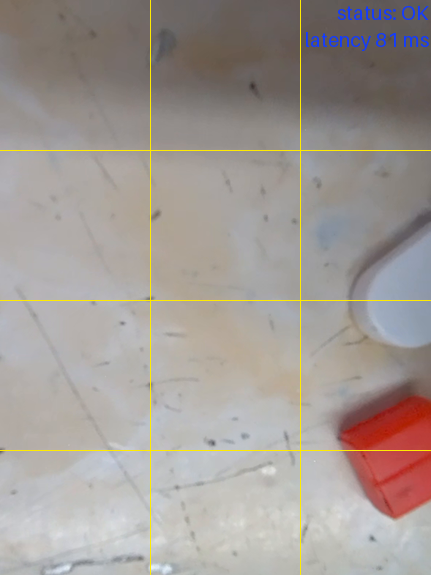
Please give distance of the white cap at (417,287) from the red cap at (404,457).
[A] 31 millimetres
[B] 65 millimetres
[A]

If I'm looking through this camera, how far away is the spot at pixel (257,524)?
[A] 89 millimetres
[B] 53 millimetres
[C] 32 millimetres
[A]

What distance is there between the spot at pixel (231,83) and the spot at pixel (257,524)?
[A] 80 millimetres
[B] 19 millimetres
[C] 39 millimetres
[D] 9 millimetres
[A]

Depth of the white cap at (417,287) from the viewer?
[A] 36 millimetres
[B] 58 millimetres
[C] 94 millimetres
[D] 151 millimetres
[C]

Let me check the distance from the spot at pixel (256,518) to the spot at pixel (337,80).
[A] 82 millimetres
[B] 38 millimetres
[A]

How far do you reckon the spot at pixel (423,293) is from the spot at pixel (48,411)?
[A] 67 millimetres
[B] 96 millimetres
[A]

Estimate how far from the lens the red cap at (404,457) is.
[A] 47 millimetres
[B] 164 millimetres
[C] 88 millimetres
[C]

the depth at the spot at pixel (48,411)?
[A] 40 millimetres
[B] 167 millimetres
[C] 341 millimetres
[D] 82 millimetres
[D]

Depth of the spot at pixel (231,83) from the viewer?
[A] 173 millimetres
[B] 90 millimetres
[B]

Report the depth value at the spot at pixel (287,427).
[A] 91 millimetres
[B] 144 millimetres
[A]

